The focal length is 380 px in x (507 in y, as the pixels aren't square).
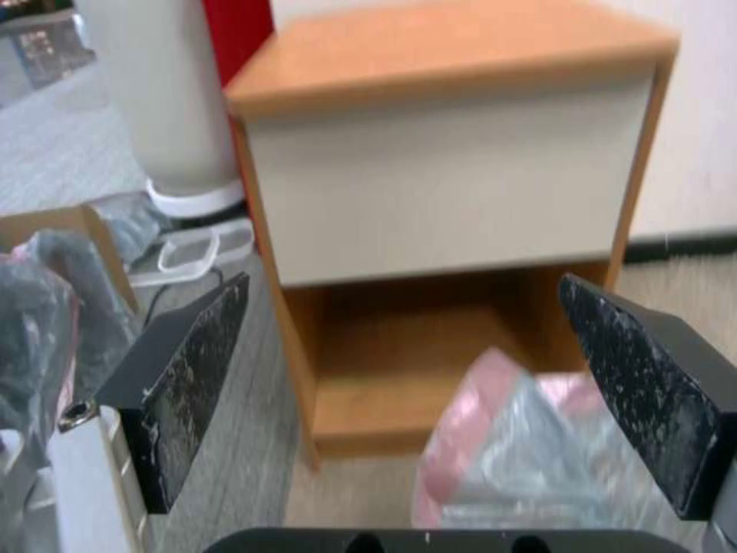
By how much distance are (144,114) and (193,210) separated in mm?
212

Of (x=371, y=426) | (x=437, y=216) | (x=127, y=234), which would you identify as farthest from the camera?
(x=127, y=234)

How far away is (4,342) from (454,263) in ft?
2.247

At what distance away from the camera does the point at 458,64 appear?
0.990 feet

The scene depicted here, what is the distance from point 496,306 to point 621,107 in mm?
385

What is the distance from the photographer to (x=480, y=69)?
299 millimetres

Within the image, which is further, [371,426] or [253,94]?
[371,426]

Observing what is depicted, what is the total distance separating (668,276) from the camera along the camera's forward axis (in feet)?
2.606

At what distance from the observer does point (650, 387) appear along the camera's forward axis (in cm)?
8.5

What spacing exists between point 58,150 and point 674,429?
2221 millimetres

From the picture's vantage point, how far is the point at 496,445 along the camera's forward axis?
0.231m

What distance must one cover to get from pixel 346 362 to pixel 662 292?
0.670 metres

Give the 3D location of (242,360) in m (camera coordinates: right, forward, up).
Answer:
(-0.253, 0.749, -0.125)

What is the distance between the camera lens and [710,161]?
2.356 ft

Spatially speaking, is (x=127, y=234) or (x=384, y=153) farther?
(x=127, y=234)

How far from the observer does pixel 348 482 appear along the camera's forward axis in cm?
56.2

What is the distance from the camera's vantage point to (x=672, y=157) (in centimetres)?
71.5

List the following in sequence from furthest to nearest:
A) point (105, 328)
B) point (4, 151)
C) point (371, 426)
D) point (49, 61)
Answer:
1. point (49, 61)
2. point (4, 151)
3. point (105, 328)
4. point (371, 426)

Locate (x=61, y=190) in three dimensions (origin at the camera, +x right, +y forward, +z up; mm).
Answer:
(-1143, 1378, 242)

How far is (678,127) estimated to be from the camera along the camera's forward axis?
2.263 feet

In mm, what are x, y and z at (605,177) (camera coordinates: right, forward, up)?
(227, 354, 72)

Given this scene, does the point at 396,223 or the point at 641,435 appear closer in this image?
the point at 641,435

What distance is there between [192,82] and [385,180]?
731mm
